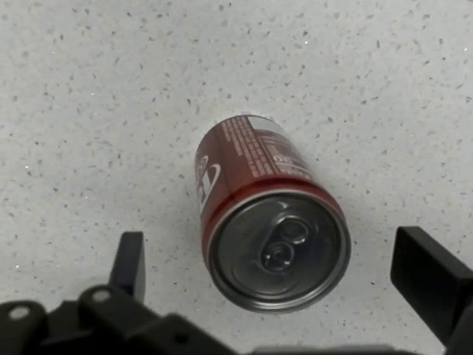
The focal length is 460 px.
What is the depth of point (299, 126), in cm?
26.2
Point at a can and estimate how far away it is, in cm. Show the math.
Position in the image: (275, 235)
Edge pixels: (204, 260), (313, 177)
Apparent size = sqrt((313 - 204)**2 + (260 - 177)**2) = 137 px
Physical size ~ 5.2 cm
Distance = focal length * physical size / apparent size = 460 * 5.2 / 137 = 17.5 cm
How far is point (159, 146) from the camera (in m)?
0.265
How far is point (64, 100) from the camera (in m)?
0.254
